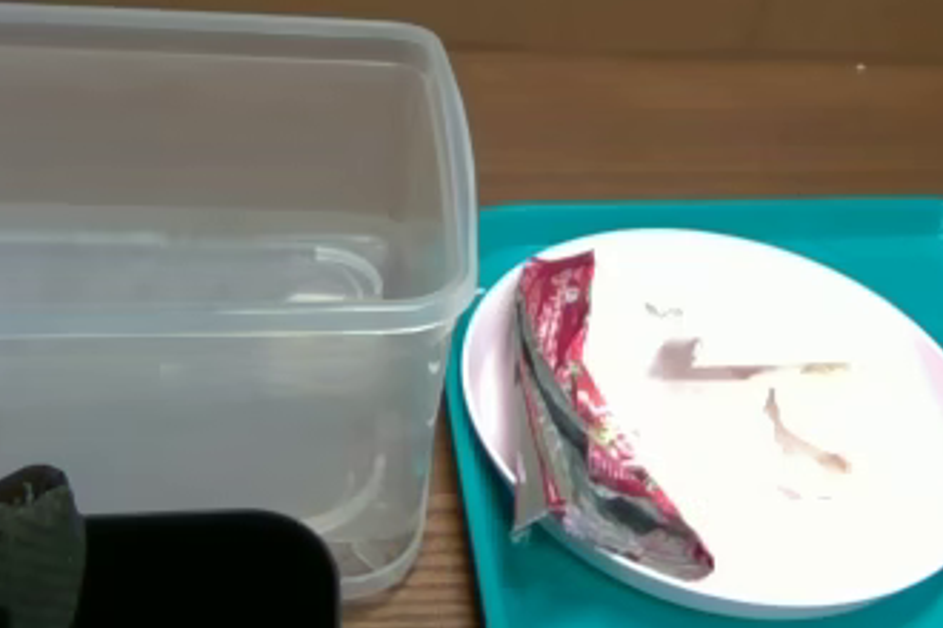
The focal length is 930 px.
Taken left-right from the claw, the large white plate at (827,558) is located 9.4 centimeters right.
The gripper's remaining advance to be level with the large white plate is 13.9 centimeters.
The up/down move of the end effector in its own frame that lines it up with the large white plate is 15.9 centimeters down.
